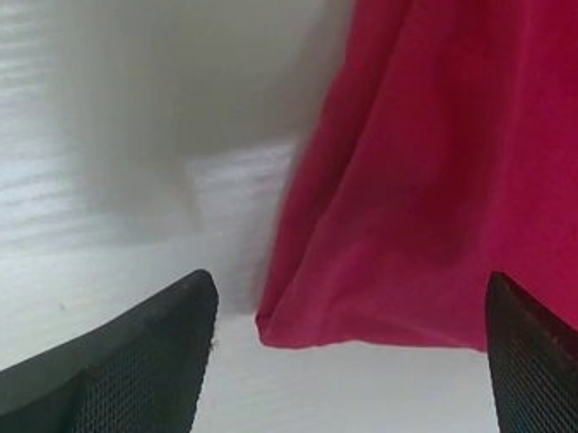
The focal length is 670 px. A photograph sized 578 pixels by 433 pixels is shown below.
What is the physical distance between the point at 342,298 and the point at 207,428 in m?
0.066

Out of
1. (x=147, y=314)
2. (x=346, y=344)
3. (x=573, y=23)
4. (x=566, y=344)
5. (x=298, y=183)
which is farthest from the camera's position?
(x=346, y=344)

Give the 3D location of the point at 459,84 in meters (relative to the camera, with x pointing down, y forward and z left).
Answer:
(-0.029, 0.145, -0.038)

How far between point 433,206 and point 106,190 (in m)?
0.075

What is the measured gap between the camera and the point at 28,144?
0.146 metres

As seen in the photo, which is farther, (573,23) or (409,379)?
(409,379)

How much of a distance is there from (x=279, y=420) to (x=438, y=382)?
0.051 m

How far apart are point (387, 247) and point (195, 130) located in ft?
0.175

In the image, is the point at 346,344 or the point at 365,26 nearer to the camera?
the point at 365,26

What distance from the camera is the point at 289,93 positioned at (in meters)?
0.149

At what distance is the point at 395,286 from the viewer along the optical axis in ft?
0.552

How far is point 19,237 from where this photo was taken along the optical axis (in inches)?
6.22

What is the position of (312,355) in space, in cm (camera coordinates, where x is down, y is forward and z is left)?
(4.0, 19.5, -0.7)

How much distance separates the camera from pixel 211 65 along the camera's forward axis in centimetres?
14.3

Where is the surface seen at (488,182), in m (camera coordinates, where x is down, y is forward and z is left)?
(-0.008, 0.152, -0.046)

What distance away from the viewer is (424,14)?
0.138 meters

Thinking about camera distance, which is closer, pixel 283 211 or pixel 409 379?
pixel 283 211

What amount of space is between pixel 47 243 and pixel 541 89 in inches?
4.63

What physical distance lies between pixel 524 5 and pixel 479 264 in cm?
6.4

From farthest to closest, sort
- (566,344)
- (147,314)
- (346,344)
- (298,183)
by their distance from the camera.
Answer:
(346,344) → (298,183) → (147,314) → (566,344)

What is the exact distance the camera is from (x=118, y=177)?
0.154m

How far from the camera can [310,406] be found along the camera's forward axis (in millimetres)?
207

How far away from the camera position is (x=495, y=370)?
133 mm
